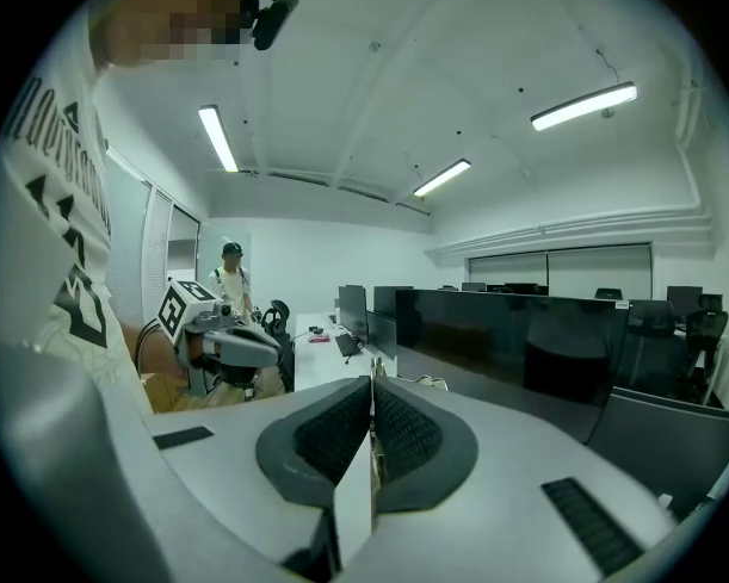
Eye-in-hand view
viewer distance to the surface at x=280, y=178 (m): 3.2
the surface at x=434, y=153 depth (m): 2.5
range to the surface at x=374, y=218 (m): 3.9
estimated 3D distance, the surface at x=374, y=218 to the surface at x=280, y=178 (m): 2.2
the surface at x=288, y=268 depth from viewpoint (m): 3.1
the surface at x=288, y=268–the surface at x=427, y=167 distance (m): 3.3
